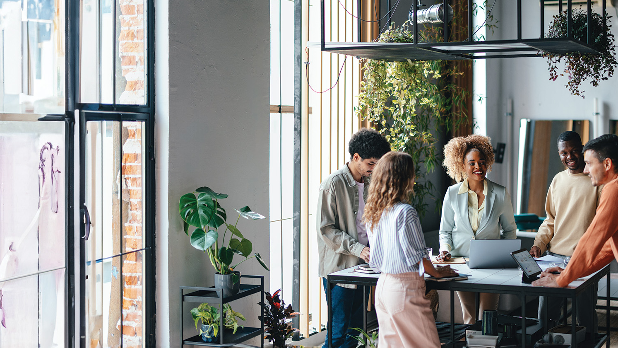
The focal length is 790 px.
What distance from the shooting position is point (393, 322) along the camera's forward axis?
3671mm

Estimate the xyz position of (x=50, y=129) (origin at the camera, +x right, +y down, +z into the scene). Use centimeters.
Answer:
(-147, -25, 447)

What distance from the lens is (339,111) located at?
686 centimetres

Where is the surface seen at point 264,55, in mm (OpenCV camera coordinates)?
(-339, -905, 6068)

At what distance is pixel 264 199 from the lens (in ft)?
19.9

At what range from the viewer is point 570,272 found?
3817mm

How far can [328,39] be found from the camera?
6.89 m

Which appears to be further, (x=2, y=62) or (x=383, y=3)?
(x=383, y=3)

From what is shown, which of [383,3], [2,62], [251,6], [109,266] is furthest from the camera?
[383,3]

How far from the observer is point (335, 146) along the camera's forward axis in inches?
270

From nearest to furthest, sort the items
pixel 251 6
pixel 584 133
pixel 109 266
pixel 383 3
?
pixel 109 266 → pixel 251 6 → pixel 383 3 → pixel 584 133

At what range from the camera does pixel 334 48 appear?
444 cm

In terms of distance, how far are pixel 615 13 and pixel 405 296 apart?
752 cm

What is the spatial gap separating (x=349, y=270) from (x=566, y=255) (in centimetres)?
153

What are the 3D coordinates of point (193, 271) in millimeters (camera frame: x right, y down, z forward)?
(-803, 680, 5480)

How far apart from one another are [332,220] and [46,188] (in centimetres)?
163

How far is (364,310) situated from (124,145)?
78.5 inches

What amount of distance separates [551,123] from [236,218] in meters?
5.75

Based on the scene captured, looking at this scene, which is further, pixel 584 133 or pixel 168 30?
pixel 584 133

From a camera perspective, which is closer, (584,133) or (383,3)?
(383,3)

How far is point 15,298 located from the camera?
421 centimetres

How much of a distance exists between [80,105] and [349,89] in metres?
2.84

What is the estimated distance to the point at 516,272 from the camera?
14.0 feet
